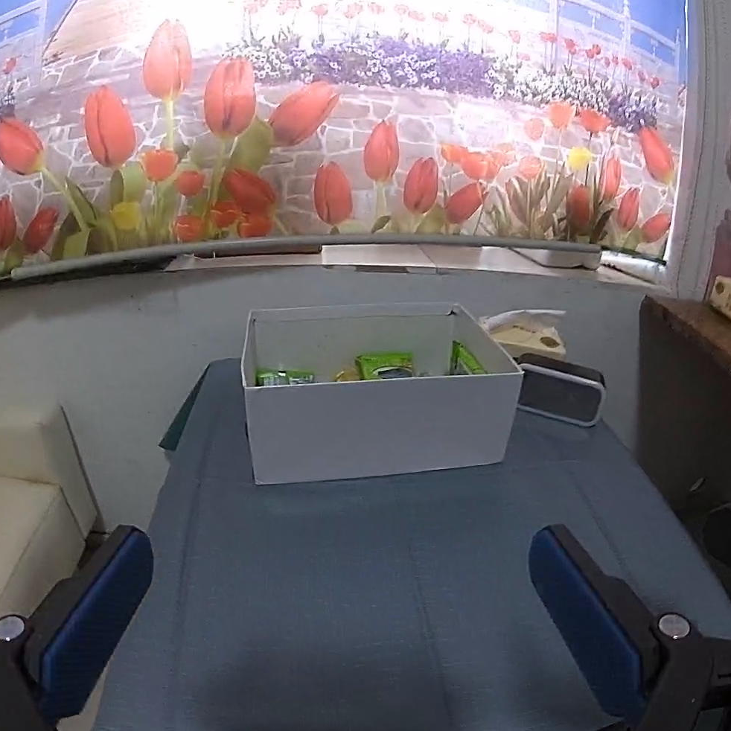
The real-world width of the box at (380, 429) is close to 0.281 meters.
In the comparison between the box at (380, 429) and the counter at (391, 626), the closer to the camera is the counter.
